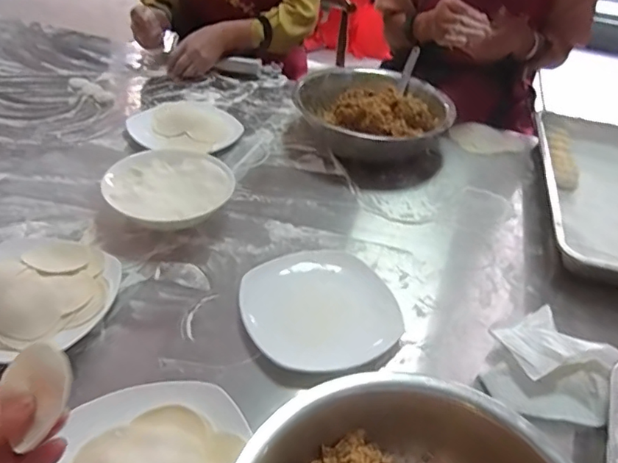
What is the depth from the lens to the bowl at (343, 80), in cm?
92.9
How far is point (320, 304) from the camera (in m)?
0.587
